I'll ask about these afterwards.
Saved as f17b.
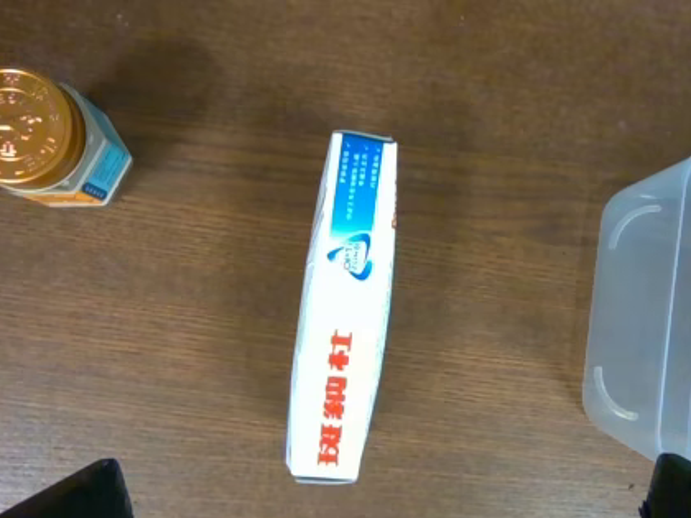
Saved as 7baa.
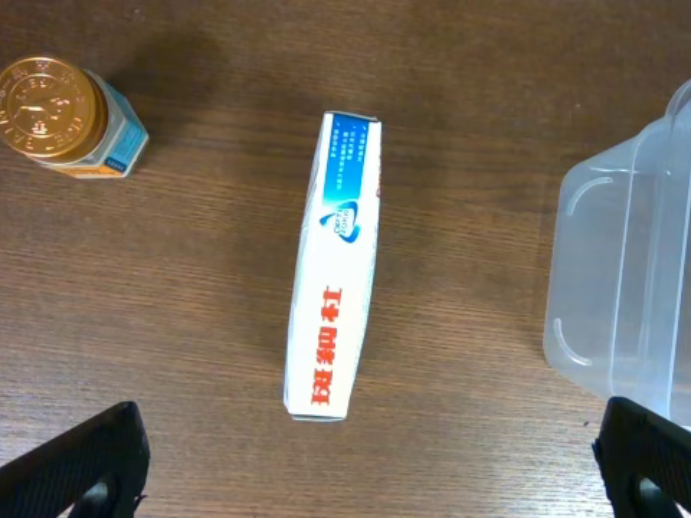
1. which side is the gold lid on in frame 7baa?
Left.
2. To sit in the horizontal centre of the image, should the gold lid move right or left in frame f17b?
Right.
